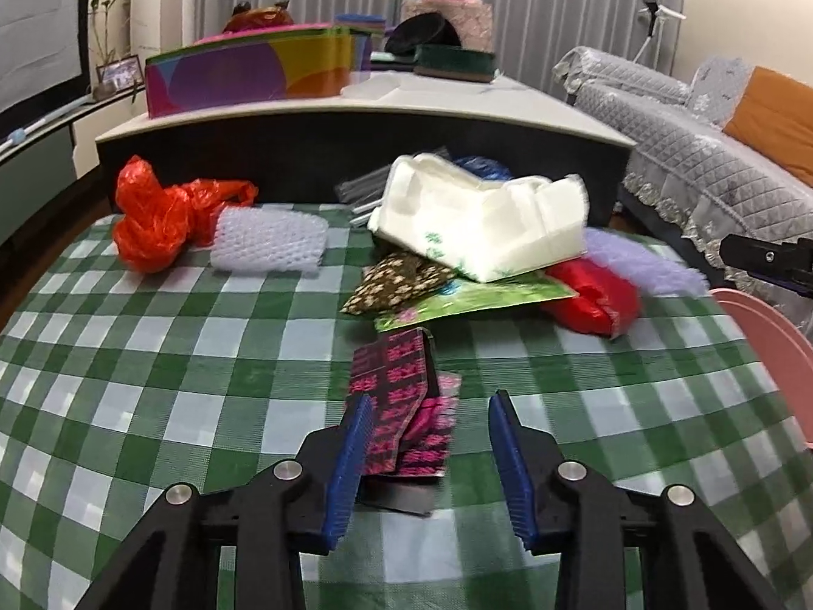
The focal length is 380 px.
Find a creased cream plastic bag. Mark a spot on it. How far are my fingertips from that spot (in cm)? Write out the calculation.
Where the fingertips would meet: pixel (431, 403), depth ≈ 13.1 cm
Creased cream plastic bag: pixel (487, 226), depth ≈ 25.6 cm
Forward = object depth - fingertip depth = 25.6 - 13.1 = 12.5 cm
Right of the fingertips ≈ 3.9 cm
Down from the fingertips ≈ -9.1 cm
Distance = sqrt(forward^2 + right^2 + down^2) = sqrt(12.5^2 + 3.9^2 + (-9.1)^2) = 15.9 cm
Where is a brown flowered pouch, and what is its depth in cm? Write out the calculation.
Pixel: (396, 281)
Opposite edges: (347, 300), (437, 263)
Size in the image = sqrt((437 - 347)^2 + (300 - 263)^2) = 97 px
Physical size ≈ 5.7 cm
Depth = focal length * physical size / size in the image = 380 * 5.7 / 97 = 22.3 cm
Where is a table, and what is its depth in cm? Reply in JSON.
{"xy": [128, 396], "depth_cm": 15.9}
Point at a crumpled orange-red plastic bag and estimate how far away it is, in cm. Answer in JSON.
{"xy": [159, 220], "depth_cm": 21.5}
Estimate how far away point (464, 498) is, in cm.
14.9
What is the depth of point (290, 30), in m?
0.259
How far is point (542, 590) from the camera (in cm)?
11.6
